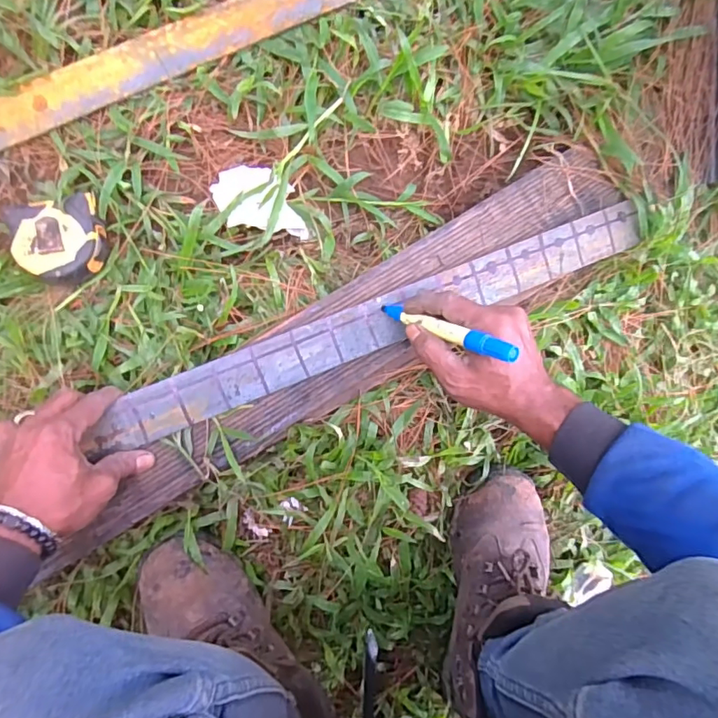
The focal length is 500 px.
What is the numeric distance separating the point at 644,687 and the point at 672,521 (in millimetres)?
141

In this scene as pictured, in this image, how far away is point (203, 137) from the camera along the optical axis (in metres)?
0.507

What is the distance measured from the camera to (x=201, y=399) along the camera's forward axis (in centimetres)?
47.4

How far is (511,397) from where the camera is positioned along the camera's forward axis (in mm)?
401

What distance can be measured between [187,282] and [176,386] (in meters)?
0.104

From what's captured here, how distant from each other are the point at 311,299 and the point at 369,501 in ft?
0.755

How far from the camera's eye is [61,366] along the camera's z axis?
48.4 cm

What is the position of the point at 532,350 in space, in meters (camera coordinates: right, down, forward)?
(0.143, -0.007, 0.412)

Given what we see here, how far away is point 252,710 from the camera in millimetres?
285

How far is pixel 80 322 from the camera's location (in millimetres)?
483

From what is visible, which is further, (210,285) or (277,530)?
(277,530)

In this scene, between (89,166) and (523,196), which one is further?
(523,196)

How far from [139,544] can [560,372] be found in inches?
18.89

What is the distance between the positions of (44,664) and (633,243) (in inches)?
23.49

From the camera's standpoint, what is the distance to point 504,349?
37.3cm

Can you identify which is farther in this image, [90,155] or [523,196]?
[523,196]

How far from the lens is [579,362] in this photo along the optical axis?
55.7cm

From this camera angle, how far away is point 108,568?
1.668 ft

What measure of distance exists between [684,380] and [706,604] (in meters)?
0.447

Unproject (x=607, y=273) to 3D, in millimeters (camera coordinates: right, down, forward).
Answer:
(281, -97, 565)

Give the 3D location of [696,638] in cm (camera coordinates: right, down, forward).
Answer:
(14.0, 11.6, 20.6)
